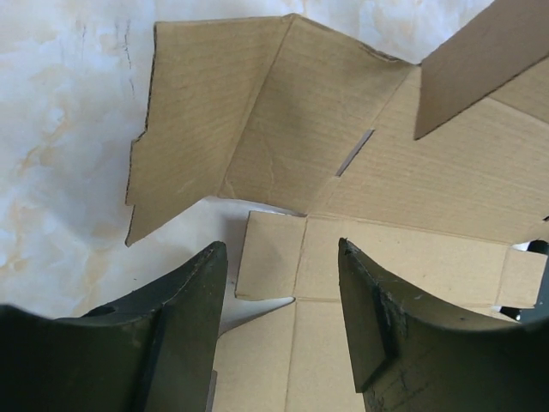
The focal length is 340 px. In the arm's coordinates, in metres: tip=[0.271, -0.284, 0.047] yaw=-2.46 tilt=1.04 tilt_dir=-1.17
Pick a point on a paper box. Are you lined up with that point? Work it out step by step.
Paper box: at (412, 190)
Spot straight below the gripper: (258, 248)
Offset right in the picture ≈ 0.081 m
Offset up in the picture ≈ 0.031 m
Picture right, in the arm's axes = (cos(yaw), sin(yaw)) = (cos(-2.46), sin(-2.46)) = (-0.777, -0.630)
Picture up, in the arm's axes = (-sin(yaw), cos(yaw)) = (0.630, -0.777)
Move = offset right × picture right + offset up × picture up = 0.081 × (-0.777, -0.630) + 0.031 × (0.630, -0.777) = (-0.043, -0.075) m
New position = tip + move = (0.271, -0.284) + (-0.043, -0.075) = (0.228, -0.359) m
Distance to move = √((-0.043)² + (-0.075)²) = 0.086 m
Lined up (within 0.02 m)? 0.086 ≥ 0.02, so no
